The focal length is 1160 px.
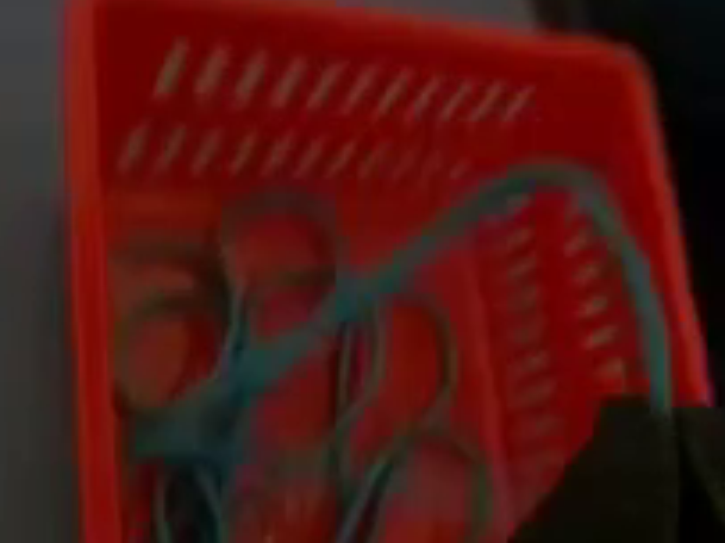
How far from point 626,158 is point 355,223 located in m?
0.062

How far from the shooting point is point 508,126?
239 mm

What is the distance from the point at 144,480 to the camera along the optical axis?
0.223 meters

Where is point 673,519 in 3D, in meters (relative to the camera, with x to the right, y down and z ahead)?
(0.021, 0.017, 0.078)

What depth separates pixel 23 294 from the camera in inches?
8.90

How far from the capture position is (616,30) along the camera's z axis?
1.003 feet

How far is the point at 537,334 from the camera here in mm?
251

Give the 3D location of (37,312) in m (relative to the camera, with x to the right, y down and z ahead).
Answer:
(-0.058, 0.007, 0.227)

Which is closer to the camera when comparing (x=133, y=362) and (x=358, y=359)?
(x=133, y=362)

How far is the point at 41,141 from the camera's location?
237mm

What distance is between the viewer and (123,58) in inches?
8.02

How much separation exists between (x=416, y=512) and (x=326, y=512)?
20 mm

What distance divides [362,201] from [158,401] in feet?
0.200

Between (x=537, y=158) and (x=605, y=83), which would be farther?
(x=537, y=158)

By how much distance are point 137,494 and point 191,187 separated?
0.199ft

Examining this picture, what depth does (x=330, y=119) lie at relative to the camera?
0.229 meters

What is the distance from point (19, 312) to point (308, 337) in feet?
0.176

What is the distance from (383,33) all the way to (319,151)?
3.5 cm

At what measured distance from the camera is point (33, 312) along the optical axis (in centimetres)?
22.6

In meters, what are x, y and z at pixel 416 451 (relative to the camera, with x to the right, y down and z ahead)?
(0.012, 0.038, 0.248)

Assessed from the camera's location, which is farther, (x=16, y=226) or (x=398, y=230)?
(x=398, y=230)
